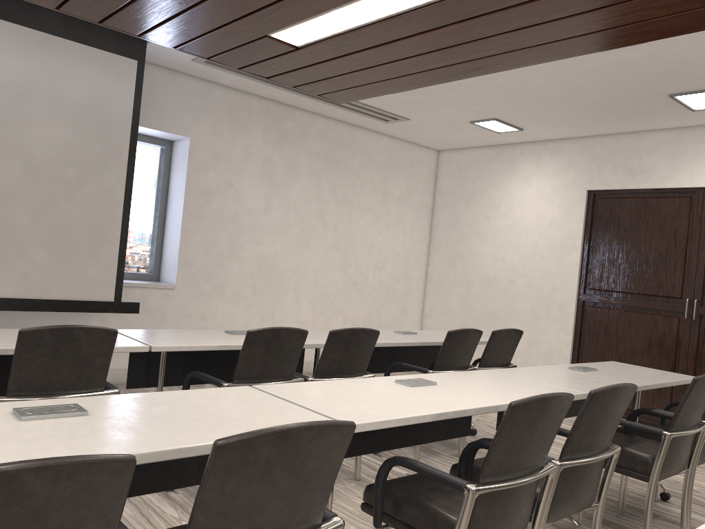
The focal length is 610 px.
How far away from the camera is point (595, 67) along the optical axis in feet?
15.0

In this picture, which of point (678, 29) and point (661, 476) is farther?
point (661, 476)

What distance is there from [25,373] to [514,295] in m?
5.78

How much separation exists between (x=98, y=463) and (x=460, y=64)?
9.89 feet

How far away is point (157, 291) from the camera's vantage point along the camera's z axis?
5751 millimetres

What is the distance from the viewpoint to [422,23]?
2918mm

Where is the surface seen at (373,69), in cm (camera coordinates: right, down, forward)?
(13, -117, 368)

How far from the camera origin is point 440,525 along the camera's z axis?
2.02 metres

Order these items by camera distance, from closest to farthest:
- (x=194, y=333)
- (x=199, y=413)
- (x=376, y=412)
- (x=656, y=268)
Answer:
(x=199, y=413) → (x=376, y=412) → (x=194, y=333) → (x=656, y=268)

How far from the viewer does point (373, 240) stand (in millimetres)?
7556

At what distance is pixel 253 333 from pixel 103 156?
2.55 meters

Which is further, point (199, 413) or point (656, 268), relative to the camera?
point (656, 268)

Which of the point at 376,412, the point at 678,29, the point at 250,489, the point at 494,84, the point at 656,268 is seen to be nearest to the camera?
the point at 250,489

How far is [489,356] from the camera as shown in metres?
4.39

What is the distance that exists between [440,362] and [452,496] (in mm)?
1880

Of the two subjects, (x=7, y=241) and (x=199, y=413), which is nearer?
(x=199, y=413)

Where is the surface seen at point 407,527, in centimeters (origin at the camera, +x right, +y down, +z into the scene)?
(19, 91, 212)

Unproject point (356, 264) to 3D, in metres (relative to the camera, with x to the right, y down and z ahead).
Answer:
(0.05, -0.01, 7.40)

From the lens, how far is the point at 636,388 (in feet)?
7.94

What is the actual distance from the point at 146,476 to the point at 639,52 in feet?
13.3

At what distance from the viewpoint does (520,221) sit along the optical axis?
23.7 ft

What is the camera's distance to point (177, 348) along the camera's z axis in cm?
313

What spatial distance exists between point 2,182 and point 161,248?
6.47 ft
